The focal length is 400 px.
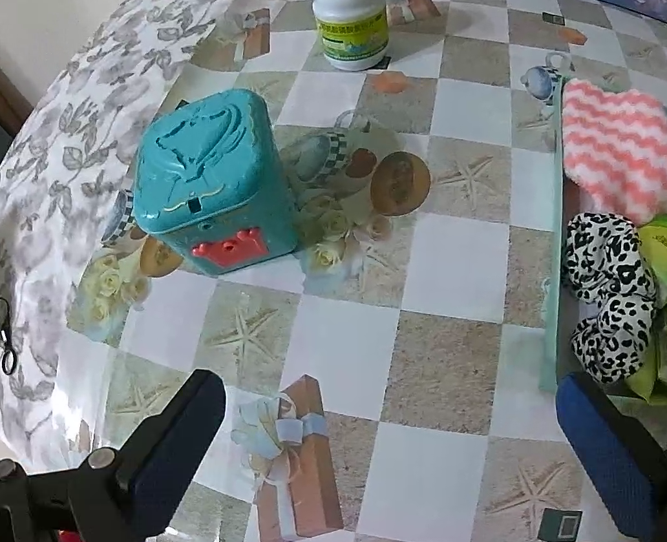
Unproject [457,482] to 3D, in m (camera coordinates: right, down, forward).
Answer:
(0.064, 0.116, 0.187)

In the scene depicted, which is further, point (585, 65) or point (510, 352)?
point (585, 65)

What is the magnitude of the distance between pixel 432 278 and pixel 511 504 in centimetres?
14.3

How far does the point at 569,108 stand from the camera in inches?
8.62

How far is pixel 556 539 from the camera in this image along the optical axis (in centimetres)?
15.7

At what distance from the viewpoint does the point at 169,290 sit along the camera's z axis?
26.4 centimetres

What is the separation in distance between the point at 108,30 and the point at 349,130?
19.71 inches

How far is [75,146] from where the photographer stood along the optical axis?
0.36m

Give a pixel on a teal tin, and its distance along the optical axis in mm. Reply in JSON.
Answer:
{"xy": [216, 192], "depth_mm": 180}

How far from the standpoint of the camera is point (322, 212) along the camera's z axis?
26.7 centimetres

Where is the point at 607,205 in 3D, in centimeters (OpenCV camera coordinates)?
(15.8, -3.8, 18.8)

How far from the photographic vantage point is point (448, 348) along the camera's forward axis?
0.22m

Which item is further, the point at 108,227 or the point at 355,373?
the point at 108,227

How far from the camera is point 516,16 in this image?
0.31 metres

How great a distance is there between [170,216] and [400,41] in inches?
10.69

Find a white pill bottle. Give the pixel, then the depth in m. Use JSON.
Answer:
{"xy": [348, 11], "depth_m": 0.255}

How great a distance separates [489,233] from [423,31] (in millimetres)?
224

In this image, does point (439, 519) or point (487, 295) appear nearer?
point (439, 519)

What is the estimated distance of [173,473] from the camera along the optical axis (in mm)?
80

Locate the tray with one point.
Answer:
(552, 270)
